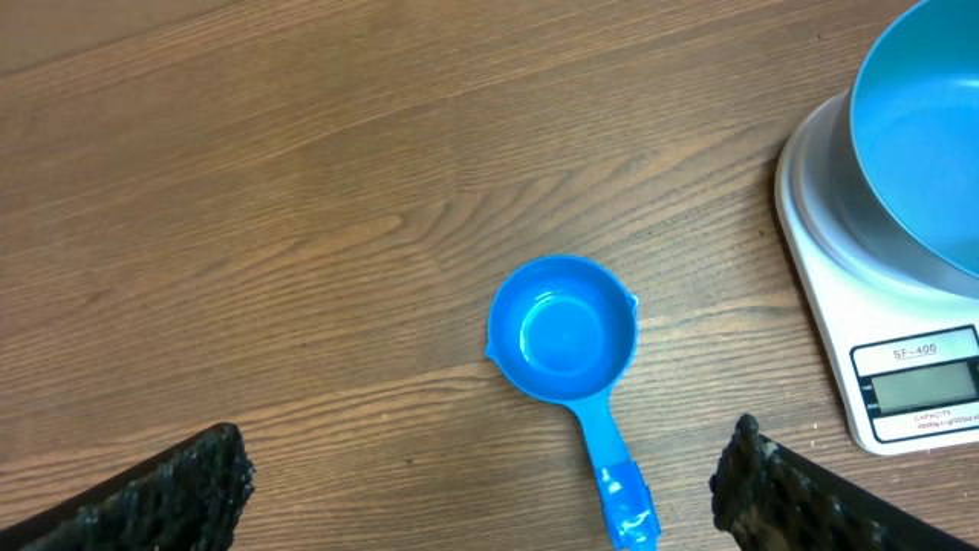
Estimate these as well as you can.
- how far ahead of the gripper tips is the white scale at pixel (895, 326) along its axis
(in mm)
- 173 mm more.
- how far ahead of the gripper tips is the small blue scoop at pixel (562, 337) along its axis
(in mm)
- 211 mm more.
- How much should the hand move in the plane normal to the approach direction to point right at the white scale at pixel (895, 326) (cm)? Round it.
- To line the gripper up with the white scale at pixel (895, 326) in its own frame, it should move 23 cm to the right and 8 cm down.
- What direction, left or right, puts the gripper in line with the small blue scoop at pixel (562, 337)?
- That's right.
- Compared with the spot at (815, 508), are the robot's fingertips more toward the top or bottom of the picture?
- The robot's fingertips are closer to the top edge than the spot at (815, 508).
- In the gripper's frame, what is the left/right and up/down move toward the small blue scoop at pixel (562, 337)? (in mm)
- Shift 48 mm to the right and 111 mm down.
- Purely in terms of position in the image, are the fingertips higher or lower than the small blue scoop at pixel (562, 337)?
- In the image, the fingertips appear lower than the small blue scoop at pixel (562, 337).
